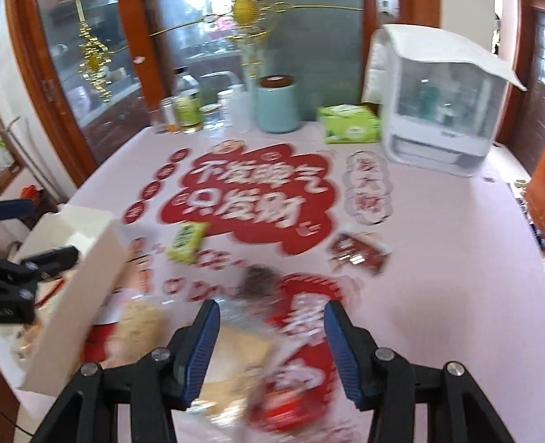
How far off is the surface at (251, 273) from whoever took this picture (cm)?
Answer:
32.3cm.
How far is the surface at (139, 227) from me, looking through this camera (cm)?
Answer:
42.8cm.
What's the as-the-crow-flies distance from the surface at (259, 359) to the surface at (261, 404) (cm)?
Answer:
4.9cm.
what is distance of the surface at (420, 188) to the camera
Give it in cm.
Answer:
43.1cm.
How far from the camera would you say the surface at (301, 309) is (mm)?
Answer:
297mm.
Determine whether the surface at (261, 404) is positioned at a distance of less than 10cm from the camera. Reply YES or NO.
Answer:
NO.
